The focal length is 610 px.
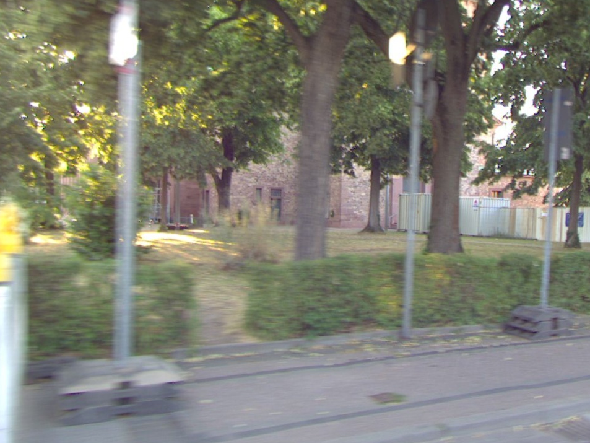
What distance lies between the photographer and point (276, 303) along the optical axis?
668 centimetres

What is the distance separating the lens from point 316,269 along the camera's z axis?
22.4 feet

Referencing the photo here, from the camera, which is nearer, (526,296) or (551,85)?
(551,85)

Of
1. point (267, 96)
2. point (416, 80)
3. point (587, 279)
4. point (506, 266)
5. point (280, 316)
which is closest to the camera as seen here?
point (280, 316)

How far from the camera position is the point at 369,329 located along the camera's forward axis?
699 centimetres

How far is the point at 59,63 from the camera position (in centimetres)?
934

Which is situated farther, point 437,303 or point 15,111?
point 15,111

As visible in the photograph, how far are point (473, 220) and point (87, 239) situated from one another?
1208 inches

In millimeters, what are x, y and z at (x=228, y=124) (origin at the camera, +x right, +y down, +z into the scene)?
(-4036, -5685, 37505)

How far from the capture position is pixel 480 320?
7.76 meters

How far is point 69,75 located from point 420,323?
6.50 metres

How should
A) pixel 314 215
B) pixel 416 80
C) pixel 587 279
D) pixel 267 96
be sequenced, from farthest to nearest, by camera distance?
pixel 267 96 → pixel 587 279 → pixel 314 215 → pixel 416 80

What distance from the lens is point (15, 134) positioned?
18.0 m

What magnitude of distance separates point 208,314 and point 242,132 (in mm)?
31126

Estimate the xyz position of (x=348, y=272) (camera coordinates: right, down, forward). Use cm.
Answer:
(62, 57, 702)

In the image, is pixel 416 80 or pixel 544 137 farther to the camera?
pixel 544 137

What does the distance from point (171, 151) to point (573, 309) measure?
934 inches

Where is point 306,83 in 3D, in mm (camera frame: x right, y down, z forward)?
(144, -1583, 7308)

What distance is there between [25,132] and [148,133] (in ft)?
34.9

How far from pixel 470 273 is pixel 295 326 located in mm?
2466

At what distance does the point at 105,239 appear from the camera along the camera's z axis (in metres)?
13.4

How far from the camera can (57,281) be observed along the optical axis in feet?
18.4

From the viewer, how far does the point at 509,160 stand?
2036cm
